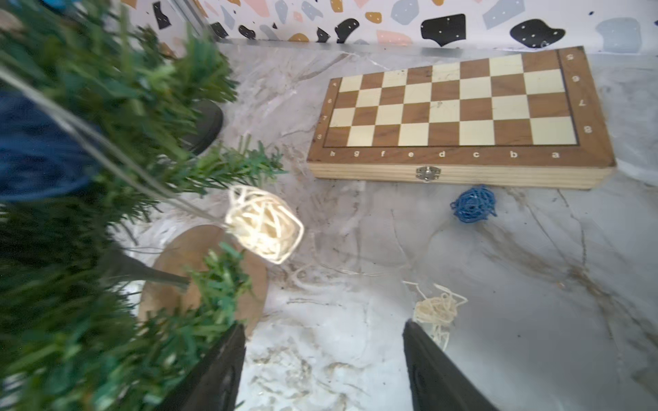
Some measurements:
the chessboard @ [459, 110] depth (from camera)	21cm
the surface at [587, 378]-the surface at [436, 204] closer to camera	the surface at [587, 378]
nearer to lens (the surface at [348, 152] / the surface at [73, 348])	the surface at [73, 348]
the surface at [217, 173] vs the surface at [521, 210] closest	the surface at [217, 173]
true distance the chessboard @ [459, 110] to the surface at [587, 378]	20cm
